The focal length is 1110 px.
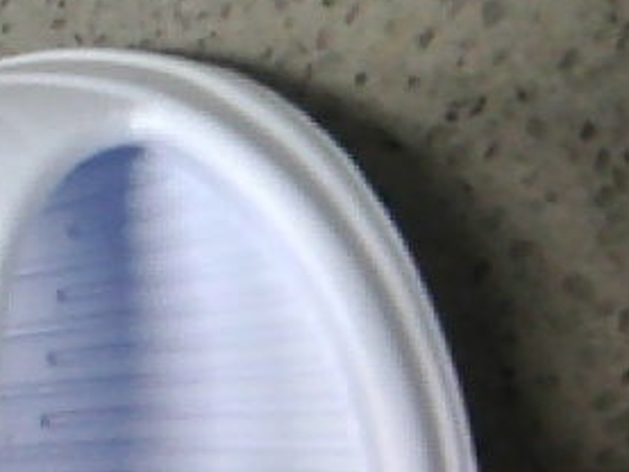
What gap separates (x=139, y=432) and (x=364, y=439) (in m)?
0.033

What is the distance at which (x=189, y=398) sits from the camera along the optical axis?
0.426 feet

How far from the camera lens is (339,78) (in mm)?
148

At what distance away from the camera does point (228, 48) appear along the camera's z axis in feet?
0.515

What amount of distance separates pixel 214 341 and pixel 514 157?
0.139 ft

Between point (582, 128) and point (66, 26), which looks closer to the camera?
point (582, 128)

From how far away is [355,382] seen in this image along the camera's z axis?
11.2 cm

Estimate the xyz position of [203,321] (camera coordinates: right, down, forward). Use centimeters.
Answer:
(-1.3, 1.0, 13.0)

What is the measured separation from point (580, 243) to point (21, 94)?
6.9cm

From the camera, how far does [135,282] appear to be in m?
0.133

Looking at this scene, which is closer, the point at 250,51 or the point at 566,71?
the point at 566,71

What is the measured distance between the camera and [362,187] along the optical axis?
0.122 m

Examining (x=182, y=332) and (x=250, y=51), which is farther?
(x=250, y=51)

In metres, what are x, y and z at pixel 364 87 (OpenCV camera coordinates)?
(0.006, -0.019, 0.146)

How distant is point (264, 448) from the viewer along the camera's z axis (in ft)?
0.407

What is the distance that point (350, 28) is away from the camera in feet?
0.486

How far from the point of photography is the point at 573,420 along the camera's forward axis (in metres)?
0.127

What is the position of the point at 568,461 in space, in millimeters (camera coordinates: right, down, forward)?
(29, 26, 127)

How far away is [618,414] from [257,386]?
0.134 feet
